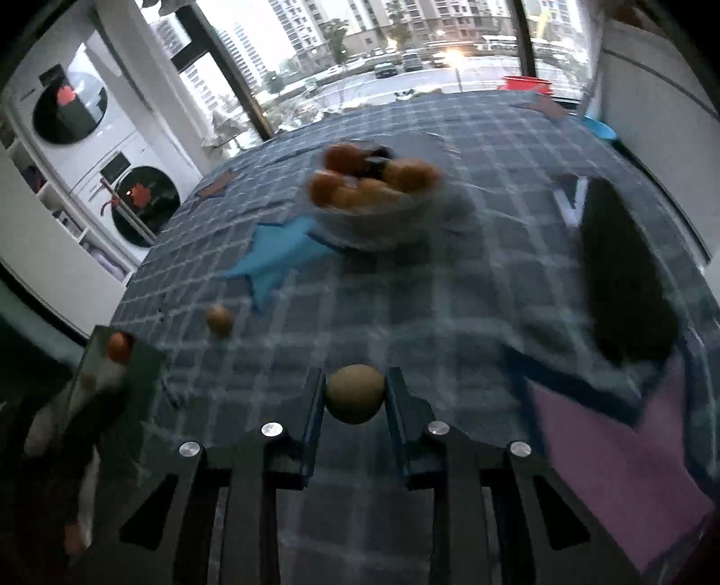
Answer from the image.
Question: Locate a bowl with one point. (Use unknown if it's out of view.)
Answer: 383,221

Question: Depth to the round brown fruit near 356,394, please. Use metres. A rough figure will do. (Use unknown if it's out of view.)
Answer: 0.11 metres

